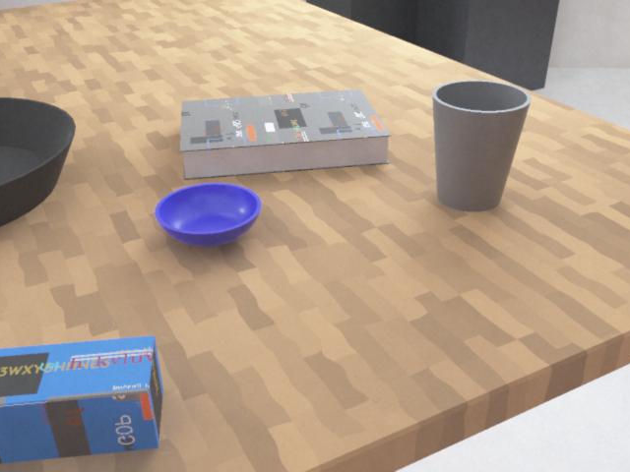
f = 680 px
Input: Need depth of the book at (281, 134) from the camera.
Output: ~61.5 centimeters
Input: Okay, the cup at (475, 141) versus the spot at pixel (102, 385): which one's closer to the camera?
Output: the spot at pixel (102, 385)
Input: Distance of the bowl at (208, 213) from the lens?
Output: ~53.7 centimeters
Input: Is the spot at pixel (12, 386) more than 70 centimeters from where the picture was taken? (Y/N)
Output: N
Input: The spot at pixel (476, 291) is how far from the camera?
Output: ~45.3 centimeters
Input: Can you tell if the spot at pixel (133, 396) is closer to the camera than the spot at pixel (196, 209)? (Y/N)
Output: Y
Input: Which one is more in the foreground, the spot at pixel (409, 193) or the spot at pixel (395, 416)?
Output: the spot at pixel (395, 416)
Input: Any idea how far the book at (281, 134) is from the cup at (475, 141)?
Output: ~18.6 centimeters
